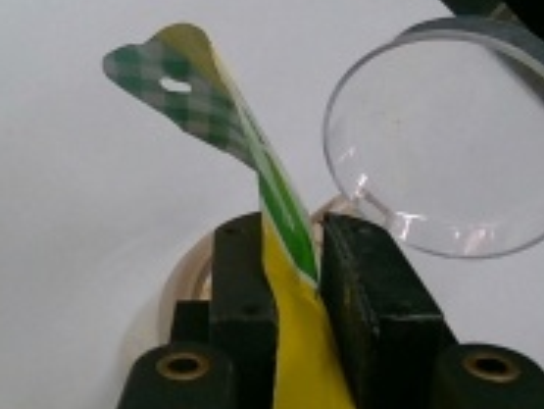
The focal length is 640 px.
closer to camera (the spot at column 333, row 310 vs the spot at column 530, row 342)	spot at column 333, row 310
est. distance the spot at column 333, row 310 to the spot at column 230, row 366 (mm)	27
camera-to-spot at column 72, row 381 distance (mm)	267
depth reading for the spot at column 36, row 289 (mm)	276
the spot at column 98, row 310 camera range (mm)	283
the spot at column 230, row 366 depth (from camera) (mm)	73
